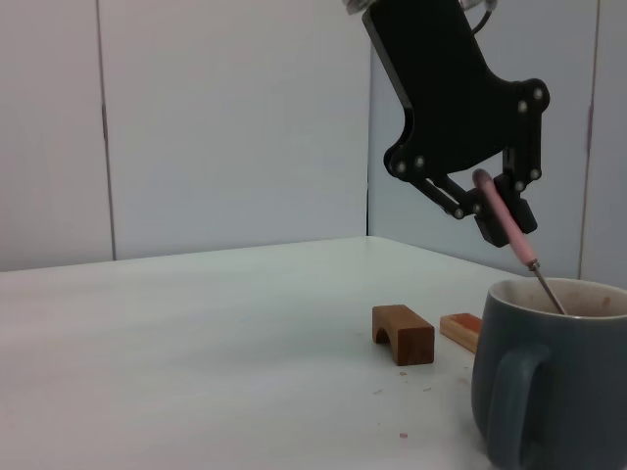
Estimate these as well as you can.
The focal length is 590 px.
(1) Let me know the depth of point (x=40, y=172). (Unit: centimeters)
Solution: 76.1cm
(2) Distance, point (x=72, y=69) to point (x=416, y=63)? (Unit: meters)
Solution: 0.593m
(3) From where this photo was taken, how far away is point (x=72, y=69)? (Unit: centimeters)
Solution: 75.4cm
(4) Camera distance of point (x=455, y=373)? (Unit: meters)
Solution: 0.439m
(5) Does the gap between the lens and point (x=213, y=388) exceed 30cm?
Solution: yes
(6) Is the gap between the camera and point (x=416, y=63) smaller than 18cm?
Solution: no
